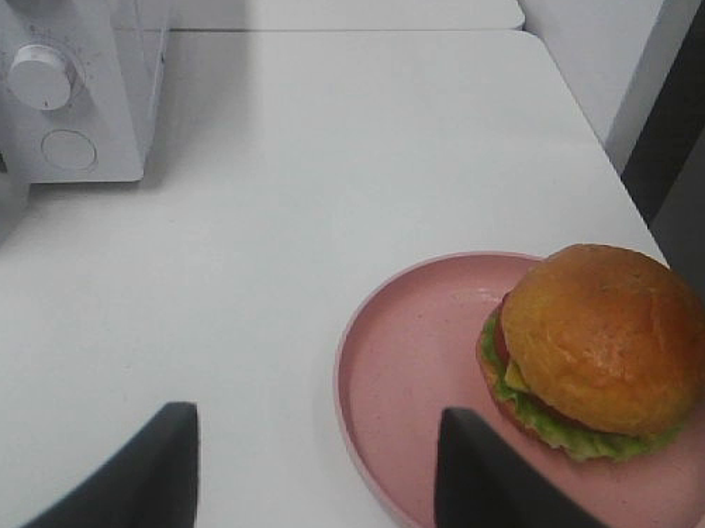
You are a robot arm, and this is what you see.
Prompt: Say whether the arm needs to shift left or right to align with the burger @ (605, 341).
Response: right

Prompt: Tell me which way, left or right, the TCP should go for the pink plate @ (421, 396).
Response: right

Prompt: The burger @ (605, 341) is how far from the camera?
Response: 13in

